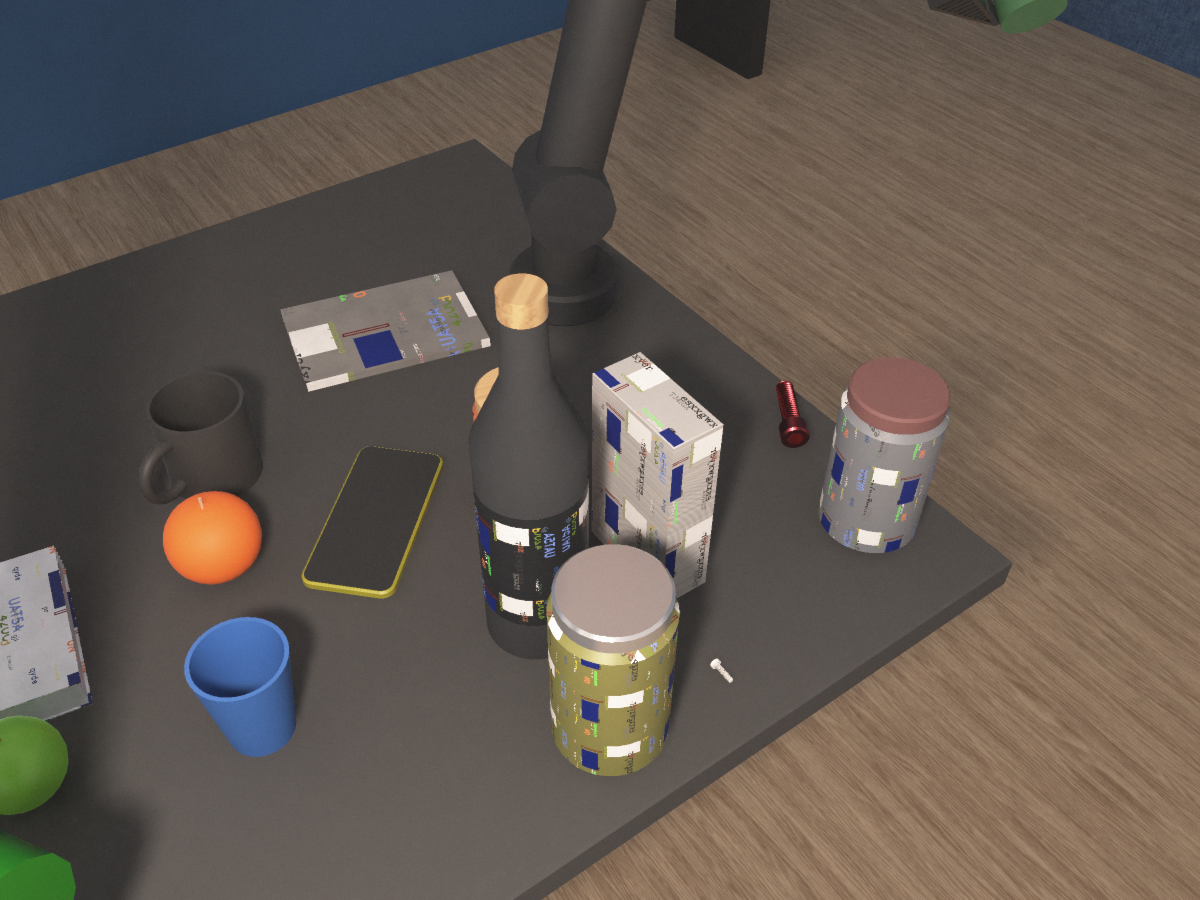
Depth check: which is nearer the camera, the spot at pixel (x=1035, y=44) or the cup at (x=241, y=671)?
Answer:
The cup at (x=241, y=671)
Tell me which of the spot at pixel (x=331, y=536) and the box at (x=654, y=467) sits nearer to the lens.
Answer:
The box at (x=654, y=467)
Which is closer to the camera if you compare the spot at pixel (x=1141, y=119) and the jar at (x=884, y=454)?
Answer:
The jar at (x=884, y=454)
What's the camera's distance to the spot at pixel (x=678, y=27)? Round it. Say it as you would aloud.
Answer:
Three hundred sixty-two centimetres
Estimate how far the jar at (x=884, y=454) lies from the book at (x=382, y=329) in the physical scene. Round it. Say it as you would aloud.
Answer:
Fifty centimetres
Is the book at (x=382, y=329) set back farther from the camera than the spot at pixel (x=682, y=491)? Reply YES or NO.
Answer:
YES
